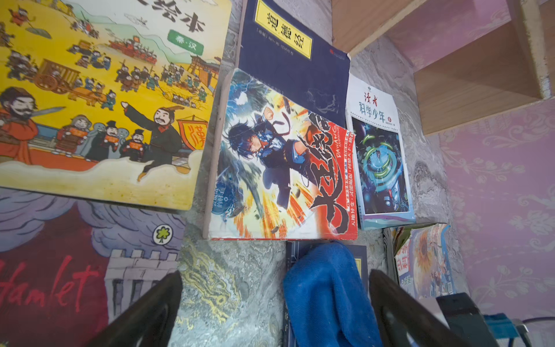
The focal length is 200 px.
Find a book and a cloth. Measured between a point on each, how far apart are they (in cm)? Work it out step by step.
Book: pixel (282, 183), depth ≈ 20.8 cm
Cloth: pixel (332, 317), depth ≈ 18.9 cm
Difference in the image plane ≈ 13.0 cm
Depth difference = 20.8 - 18.9 = 1.9 cm
Total distance = √(difference in the image plane² + depth difference²) = √(13.0² + 1.9²) = 13.1 cm
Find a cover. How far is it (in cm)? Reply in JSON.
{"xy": [284, 54], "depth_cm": 25.7}
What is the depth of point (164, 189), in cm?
14.5
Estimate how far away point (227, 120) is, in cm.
17.9
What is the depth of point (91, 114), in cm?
13.5
